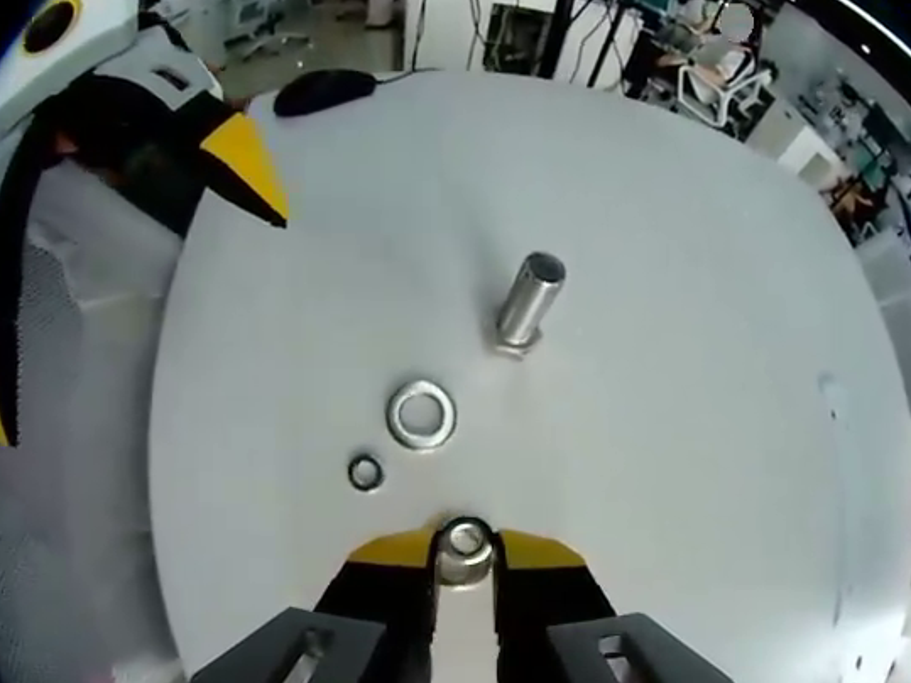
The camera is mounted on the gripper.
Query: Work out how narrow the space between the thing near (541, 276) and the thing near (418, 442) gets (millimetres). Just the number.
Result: 36
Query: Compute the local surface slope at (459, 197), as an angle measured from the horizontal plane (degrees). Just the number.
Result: 0
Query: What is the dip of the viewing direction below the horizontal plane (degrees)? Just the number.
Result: 64
